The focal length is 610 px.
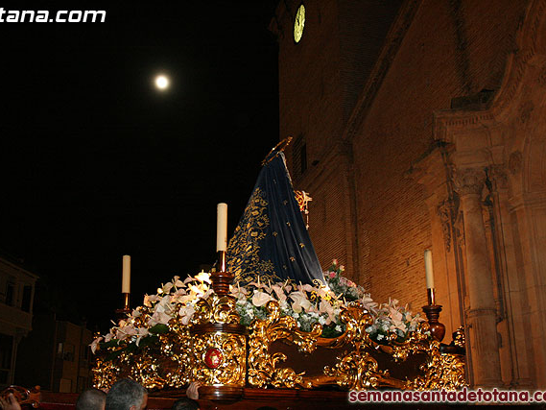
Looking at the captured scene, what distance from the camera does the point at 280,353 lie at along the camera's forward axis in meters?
4.01

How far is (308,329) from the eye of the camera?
4.19 metres

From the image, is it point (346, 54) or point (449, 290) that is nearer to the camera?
point (449, 290)

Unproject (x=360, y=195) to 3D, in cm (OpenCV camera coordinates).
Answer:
(238, -26, 1668)

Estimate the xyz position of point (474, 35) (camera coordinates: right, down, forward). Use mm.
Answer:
(3735, -3148, 11366)

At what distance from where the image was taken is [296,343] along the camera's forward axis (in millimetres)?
4098

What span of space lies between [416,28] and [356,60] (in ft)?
13.9

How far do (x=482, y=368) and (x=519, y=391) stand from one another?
758 mm

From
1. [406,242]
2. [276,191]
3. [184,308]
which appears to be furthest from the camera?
[406,242]

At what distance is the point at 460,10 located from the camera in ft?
39.4

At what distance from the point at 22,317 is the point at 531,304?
27.6 metres

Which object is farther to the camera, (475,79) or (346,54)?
(346,54)

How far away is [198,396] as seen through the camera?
11.8 ft

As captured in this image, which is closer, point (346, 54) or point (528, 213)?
point (528, 213)

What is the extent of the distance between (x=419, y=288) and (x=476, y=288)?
4033 mm

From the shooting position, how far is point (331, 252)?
17.9 meters

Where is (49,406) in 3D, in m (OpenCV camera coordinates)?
(-1.21, 1.09, 3.30)

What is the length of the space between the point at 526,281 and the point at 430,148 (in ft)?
11.1

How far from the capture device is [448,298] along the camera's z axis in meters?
10.5

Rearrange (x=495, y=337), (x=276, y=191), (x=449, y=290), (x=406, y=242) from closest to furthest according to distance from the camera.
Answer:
(x=276, y=191), (x=495, y=337), (x=449, y=290), (x=406, y=242)

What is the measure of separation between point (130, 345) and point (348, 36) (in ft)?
50.3

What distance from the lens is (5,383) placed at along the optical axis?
95.1 ft

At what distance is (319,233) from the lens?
18912mm
